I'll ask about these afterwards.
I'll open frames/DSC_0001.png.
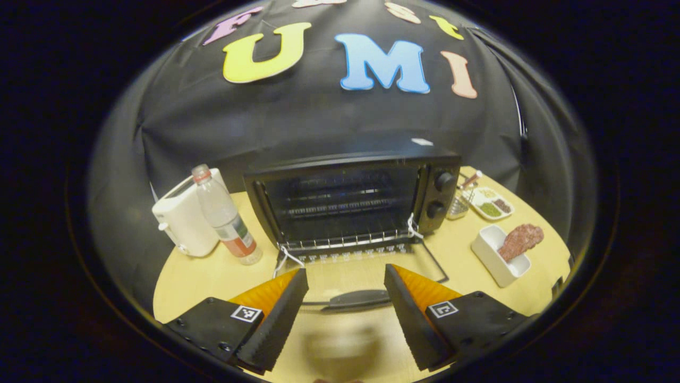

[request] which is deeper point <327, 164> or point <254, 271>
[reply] point <254, 271>
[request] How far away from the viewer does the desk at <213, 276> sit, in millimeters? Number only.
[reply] 248
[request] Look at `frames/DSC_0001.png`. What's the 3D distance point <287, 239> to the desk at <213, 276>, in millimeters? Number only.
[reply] 213
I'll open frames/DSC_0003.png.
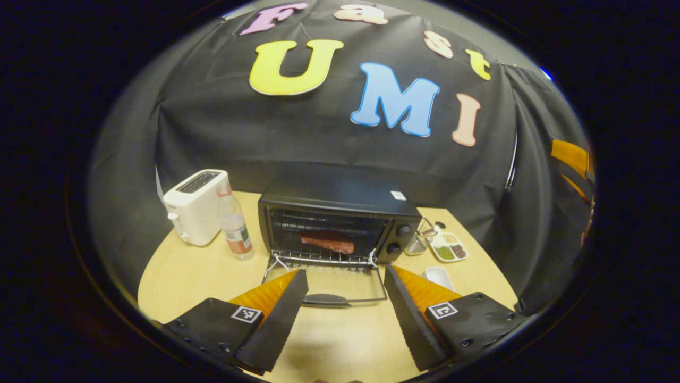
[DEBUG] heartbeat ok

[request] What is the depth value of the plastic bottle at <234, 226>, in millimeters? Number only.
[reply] 314
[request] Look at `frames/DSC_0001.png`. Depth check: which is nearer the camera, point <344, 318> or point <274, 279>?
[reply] point <274, 279>
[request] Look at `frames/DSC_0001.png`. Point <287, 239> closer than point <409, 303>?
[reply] no
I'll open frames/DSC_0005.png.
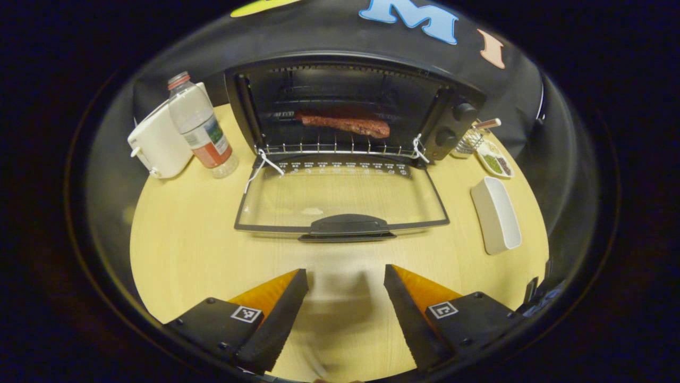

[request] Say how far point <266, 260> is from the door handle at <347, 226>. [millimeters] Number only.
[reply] 117
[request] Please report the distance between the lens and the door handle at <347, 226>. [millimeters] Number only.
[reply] 177
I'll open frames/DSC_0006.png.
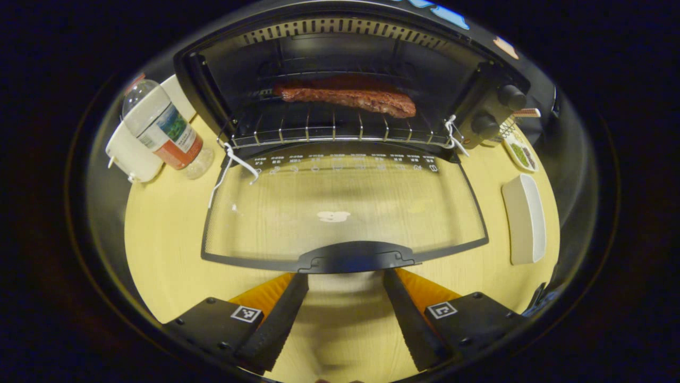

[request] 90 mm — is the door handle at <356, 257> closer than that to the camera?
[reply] no
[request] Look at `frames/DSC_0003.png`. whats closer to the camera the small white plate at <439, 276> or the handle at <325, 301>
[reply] handle
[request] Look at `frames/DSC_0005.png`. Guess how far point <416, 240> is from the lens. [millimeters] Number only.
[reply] 211
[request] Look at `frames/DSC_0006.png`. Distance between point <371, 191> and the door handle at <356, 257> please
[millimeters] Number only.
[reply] 84
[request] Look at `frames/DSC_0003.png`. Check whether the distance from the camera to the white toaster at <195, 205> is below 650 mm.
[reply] yes
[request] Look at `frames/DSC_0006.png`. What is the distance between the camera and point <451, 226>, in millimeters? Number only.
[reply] 156
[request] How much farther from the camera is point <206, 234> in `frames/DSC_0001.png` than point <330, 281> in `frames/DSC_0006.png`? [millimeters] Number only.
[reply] 181
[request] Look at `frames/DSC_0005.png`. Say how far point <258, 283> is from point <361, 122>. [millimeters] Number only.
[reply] 278
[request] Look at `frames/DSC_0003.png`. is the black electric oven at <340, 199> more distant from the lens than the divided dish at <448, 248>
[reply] no
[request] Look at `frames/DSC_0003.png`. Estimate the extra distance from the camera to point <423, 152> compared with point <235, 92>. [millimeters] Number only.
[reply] 211
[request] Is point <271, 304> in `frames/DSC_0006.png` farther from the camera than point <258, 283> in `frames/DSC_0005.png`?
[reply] no
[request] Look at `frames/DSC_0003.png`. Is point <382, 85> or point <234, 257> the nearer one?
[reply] point <234, 257>
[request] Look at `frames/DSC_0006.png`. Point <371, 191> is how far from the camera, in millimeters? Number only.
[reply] 172
